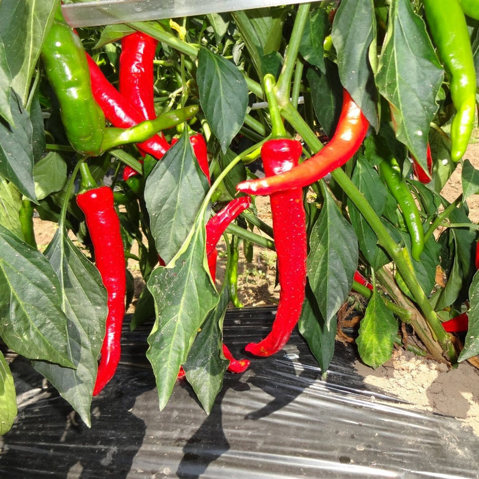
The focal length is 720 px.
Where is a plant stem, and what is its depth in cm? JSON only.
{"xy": [292, 52], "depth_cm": 44.0}
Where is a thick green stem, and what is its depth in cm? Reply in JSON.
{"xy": [380, 235], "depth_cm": 53.9}
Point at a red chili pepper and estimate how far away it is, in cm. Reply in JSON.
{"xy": [286, 245], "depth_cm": 49.2}
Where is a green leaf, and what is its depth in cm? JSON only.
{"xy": [78, 324], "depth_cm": 47.8}
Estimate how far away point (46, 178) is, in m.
0.529
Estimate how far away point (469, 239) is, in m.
0.593
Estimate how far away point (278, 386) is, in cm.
64.4
